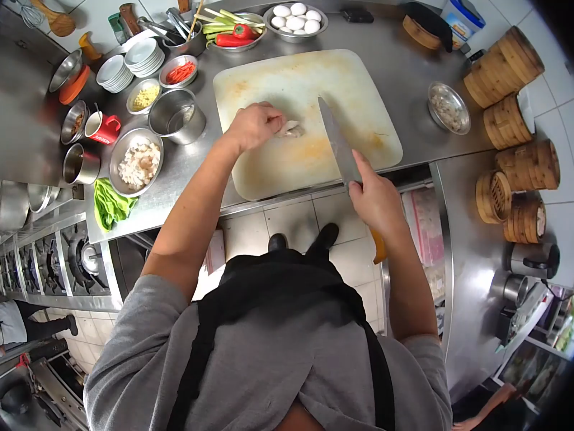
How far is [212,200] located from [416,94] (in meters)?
0.692

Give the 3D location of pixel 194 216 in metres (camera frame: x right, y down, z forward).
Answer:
(-0.134, 0.002, 0.299)

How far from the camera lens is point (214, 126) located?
495 millimetres

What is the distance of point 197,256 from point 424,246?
77.3cm

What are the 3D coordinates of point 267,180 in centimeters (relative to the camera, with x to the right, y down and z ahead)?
(-3.9, -7.1, 44.5)

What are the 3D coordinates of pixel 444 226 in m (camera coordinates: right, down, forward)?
(0.450, 0.030, 0.511)

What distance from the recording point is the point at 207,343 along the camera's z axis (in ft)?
0.615

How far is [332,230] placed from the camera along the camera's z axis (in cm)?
133.9

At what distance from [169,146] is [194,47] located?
304mm

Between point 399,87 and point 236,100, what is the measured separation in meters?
0.491

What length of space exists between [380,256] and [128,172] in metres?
0.587

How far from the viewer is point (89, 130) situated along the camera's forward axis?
1.249ft

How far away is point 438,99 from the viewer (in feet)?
1.592

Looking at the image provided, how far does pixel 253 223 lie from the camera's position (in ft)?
4.325

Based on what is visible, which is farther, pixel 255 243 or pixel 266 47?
pixel 255 243

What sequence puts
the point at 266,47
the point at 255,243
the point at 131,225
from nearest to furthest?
the point at 131,225
the point at 266,47
the point at 255,243

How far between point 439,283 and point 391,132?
0.664m

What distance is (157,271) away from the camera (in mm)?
257

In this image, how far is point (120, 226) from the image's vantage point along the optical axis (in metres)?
0.467

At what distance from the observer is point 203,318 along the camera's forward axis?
221mm

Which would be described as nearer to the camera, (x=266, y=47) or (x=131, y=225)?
(x=131, y=225)

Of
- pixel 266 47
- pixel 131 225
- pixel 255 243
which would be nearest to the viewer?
pixel 131 225
